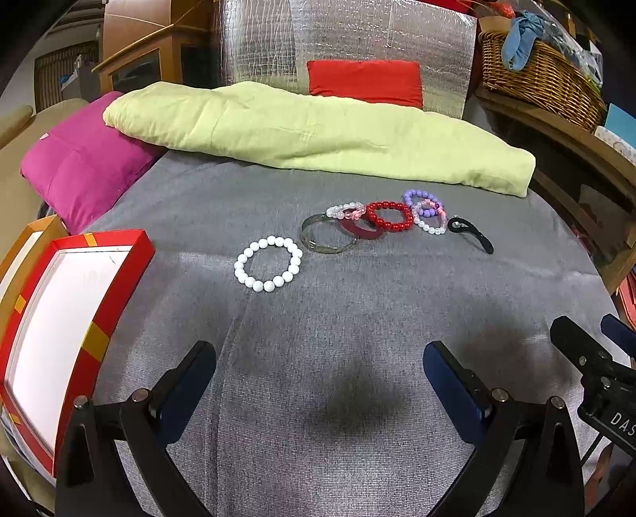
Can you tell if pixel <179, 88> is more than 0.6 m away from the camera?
Nope.
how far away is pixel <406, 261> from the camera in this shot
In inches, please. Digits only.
8.9
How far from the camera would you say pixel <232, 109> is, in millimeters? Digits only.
315
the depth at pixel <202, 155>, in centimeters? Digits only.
39.0
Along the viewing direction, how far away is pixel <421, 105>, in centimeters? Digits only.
65.7
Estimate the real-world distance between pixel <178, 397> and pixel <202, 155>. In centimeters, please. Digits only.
45.1
